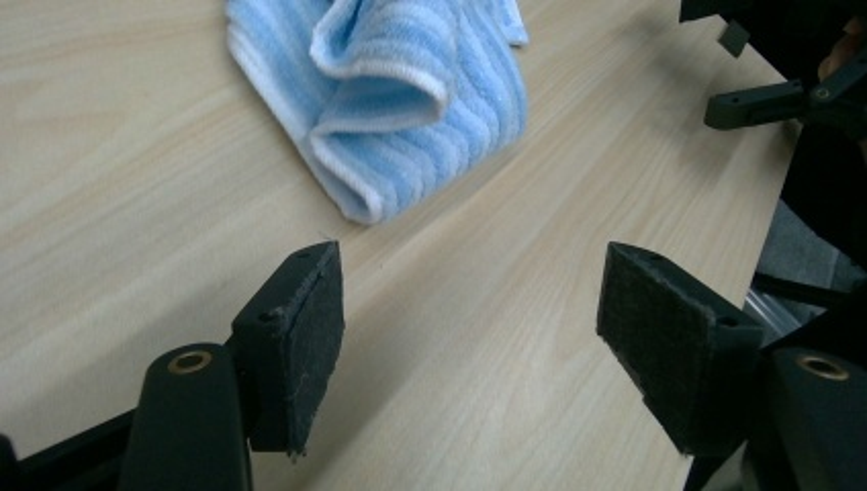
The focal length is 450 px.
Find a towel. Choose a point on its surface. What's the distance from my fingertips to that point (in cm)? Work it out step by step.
Where the fingertips would meet: pixel (471, 275), depth ≈ 11.4 cm
Towel: pixel (393, 121), depth ≈ 13.9 cm
Ahead = object depth - fingertip depth = 13.9 - 11.4 = 2.5 cm
Right of the fingertips ≈ -2.2 cm
Down from the fingertips ≈ -4.6 cm
Straight-line distance = sqrt(ahead^2 + right^2 + down^2) = sqrt(2.5^2 + (-2.2)^2 + (-4.6)^2) = 5.7 cm
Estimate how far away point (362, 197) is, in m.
0.146
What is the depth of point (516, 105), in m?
0.186
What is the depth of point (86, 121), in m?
0.141
